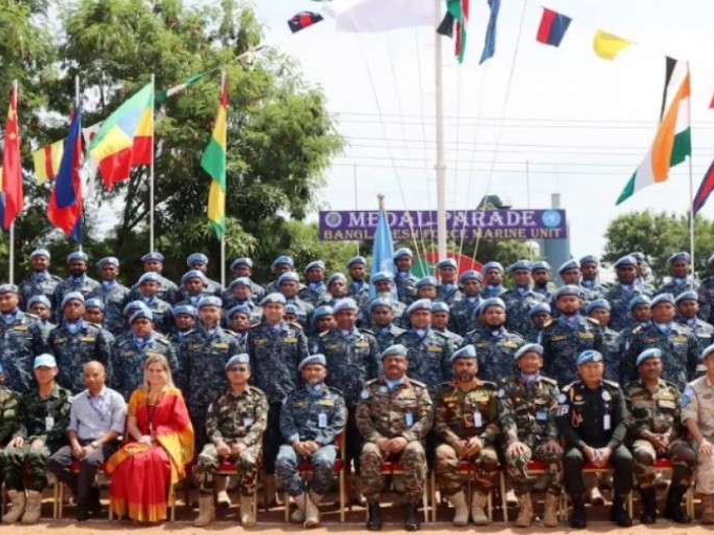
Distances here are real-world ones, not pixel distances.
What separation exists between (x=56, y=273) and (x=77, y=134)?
6730 mm

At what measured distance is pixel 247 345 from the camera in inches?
359

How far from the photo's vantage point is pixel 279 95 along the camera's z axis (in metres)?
19.9

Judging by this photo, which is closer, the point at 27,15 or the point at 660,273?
the point at 27,15

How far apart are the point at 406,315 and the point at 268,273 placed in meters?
9.91

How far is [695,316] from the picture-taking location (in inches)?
366

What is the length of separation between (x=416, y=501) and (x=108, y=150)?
6.42 metres

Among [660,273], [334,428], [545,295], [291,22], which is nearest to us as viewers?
[334,428]

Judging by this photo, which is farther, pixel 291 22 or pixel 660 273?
pixel 660 273

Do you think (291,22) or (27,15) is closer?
(291,22)

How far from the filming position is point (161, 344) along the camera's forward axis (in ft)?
30.0

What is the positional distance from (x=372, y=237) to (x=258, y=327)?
24019 millimetres

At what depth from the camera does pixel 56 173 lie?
505 inches

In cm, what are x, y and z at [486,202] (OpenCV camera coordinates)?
(571, -284, 4736)

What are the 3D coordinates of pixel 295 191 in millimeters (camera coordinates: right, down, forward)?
(-1096, -1359, 19303)

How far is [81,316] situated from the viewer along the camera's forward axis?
9.38m

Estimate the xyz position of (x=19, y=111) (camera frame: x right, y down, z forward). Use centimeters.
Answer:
(-558, -258, 1800)

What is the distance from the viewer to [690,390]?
26.5 ft

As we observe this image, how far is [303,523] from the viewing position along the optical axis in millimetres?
8068

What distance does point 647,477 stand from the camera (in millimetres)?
7750

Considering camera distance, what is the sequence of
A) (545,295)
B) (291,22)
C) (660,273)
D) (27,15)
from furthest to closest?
(660,273), (27,15), (291,22), (545,295)

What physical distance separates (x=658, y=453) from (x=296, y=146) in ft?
40.0

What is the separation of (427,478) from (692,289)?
365 cm
